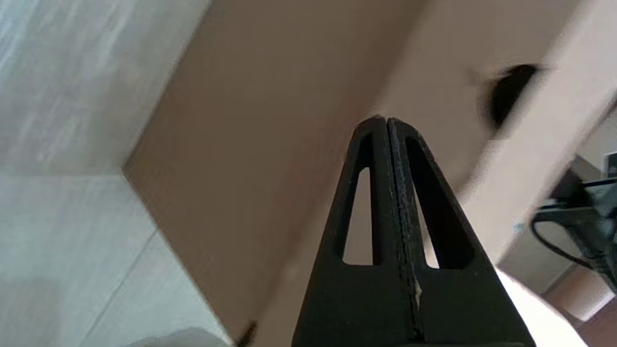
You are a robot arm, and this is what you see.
Quick one: depth of pixel (261, 10)? Tell me briefly. Estimated at 19.2 centimetres.
Distance to pixel (152, 54) exceeds distance to pixel (451, 29) by how much? Tell me briefly. The gap is 6.1 centimetres.
How far are pixel (445, 8) and pixel (261, 10) from each other? Tell me briefly. Approximately 8.2 centimetres.
Which is the more faraway one, pixel (445, 8) or pixel (179, 32)? Tell me briefly. Pixel (179, 32) lies farther out.
What's the spatial distance between pixel (400, 244) and pixel (451, 29)? Tell me briefly. I'd say 9.7 centimetres.
From the camera, how far is pixel (400, 244)? Tell me briefly. The camera is 8.2 centimetres from pixel (400, 244).
Report the depth value at pixel (181, 201). Tell me briefly. About 21.8 centimetres.
What's the straight distance from pixel (181, 201) over to pixel (179, 32)? Tell me briefly. Around 8.0 centimetres, point to point.
